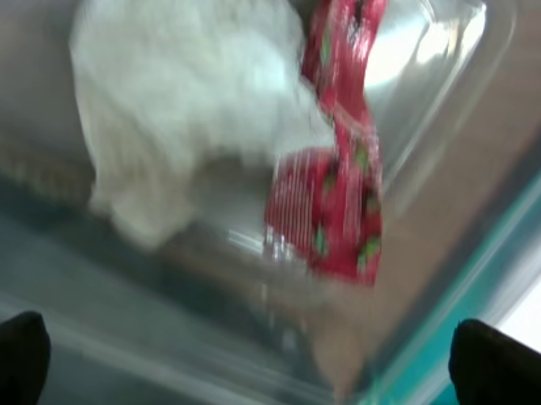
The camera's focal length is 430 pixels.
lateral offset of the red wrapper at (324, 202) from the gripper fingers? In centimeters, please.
Right 3.4 cm.
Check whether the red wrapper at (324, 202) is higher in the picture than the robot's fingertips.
Yes.
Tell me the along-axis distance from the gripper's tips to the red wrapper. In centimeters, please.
About 10.1 cm.
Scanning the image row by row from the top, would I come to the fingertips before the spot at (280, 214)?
No.
